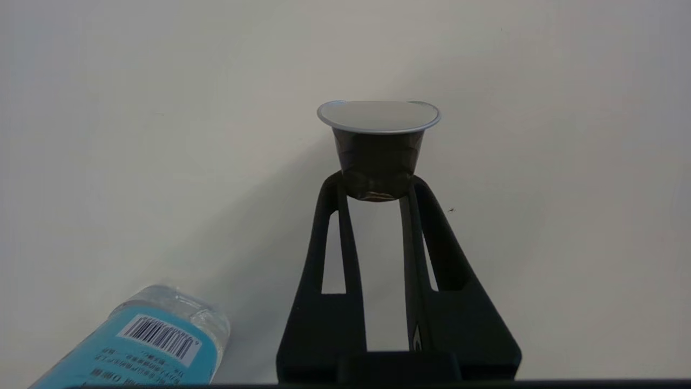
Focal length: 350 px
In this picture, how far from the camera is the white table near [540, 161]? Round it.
18 centimetres
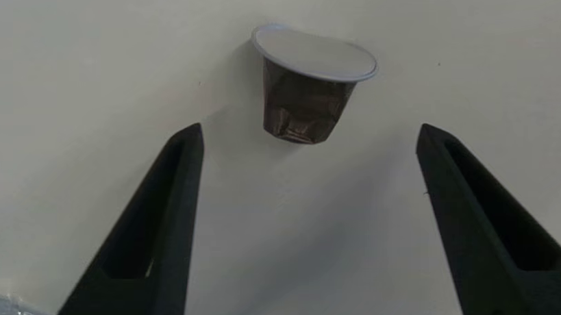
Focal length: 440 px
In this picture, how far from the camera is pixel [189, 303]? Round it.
16 centimetres
